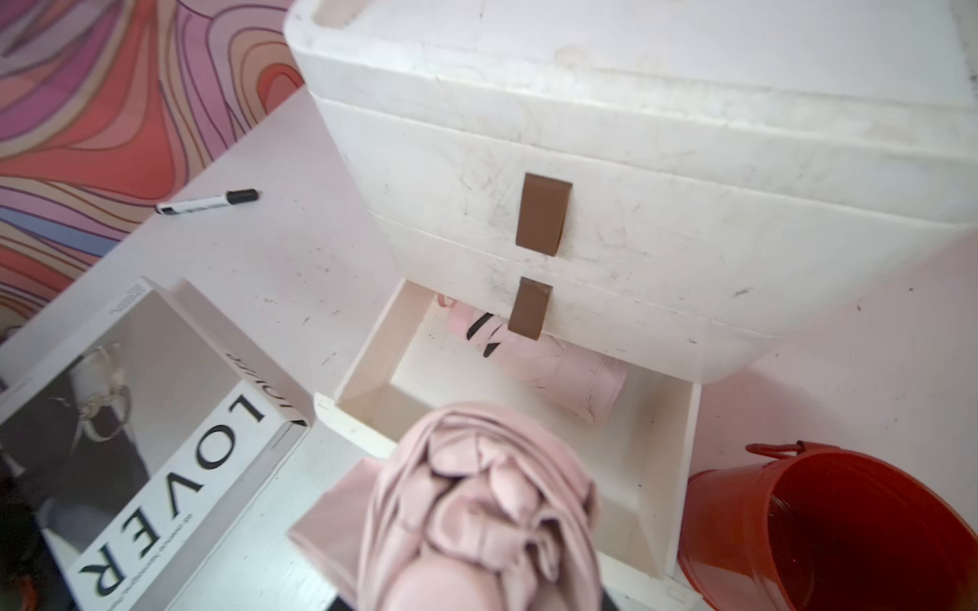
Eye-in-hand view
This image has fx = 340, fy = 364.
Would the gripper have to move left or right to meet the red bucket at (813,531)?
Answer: right
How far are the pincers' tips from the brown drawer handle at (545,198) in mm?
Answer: 112 millimetres
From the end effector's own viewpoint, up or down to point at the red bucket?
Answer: down
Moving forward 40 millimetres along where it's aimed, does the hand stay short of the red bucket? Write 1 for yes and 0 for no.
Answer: 1
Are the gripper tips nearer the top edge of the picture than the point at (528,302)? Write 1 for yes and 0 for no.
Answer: 0
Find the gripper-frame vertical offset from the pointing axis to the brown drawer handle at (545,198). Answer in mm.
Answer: up 60 millimetres
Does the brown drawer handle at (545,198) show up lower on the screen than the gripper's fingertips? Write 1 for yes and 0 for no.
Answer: 0
